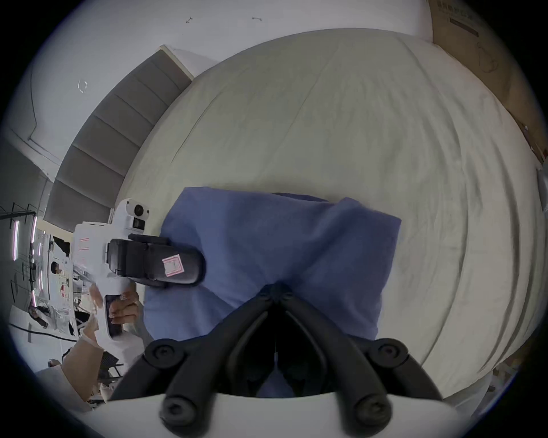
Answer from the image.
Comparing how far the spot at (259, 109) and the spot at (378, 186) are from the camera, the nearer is the spot at (378, 186).
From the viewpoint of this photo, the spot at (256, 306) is 7.7 centimeters away.
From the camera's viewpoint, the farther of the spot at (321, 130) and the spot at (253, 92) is the spot at (253, 92).
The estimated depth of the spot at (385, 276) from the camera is 10.3 centimeters.
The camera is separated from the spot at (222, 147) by 23.0 centimeters.
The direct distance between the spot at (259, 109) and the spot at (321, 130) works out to 12.8 centimeters.
